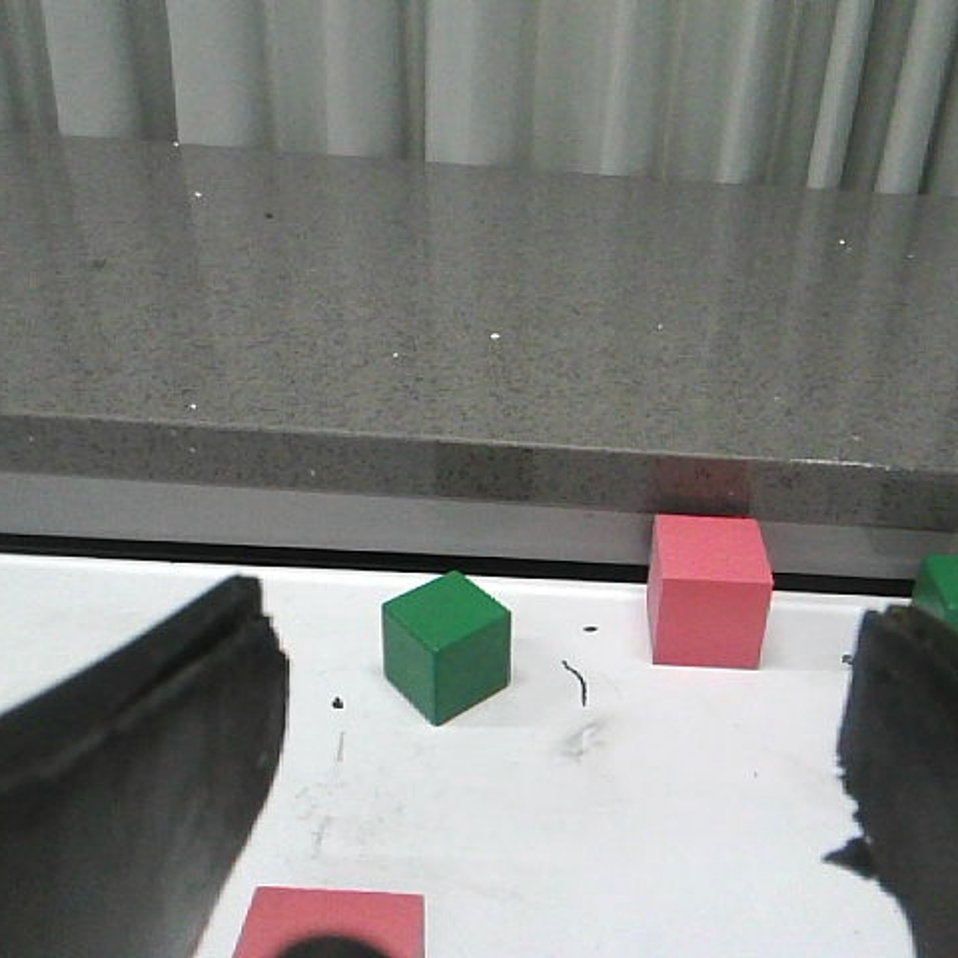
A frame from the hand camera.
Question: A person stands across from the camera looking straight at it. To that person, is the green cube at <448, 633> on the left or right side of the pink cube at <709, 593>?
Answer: right

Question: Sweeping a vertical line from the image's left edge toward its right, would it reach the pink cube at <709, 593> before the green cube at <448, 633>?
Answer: no

